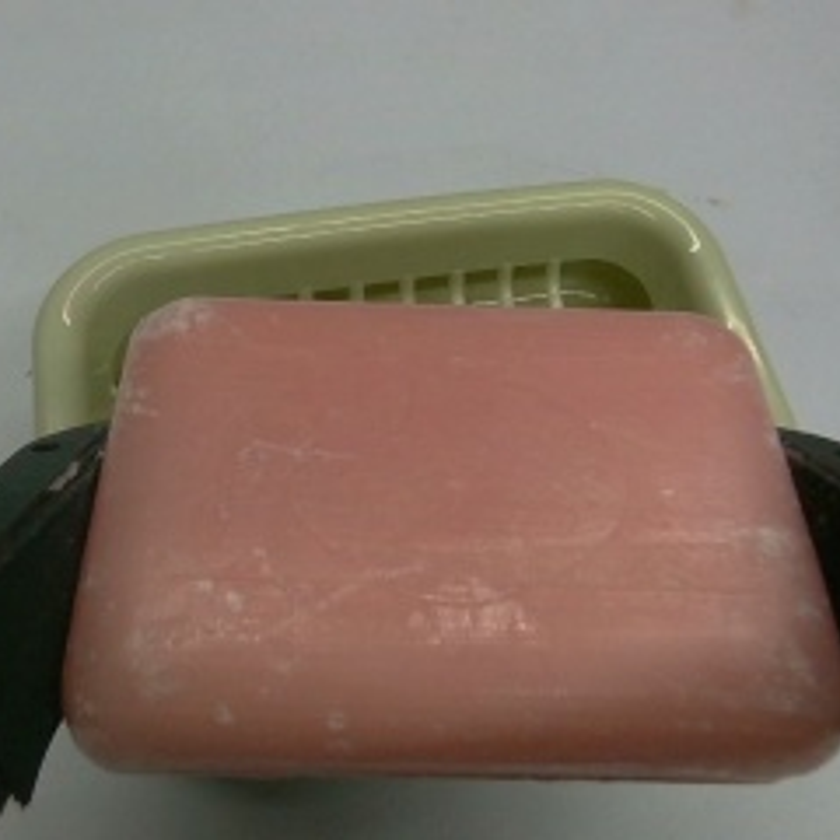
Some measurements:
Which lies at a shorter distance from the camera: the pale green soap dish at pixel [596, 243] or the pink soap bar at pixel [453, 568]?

pink soap bar

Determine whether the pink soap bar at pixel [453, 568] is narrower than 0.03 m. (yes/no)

No

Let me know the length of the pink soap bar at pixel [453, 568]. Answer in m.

0.071

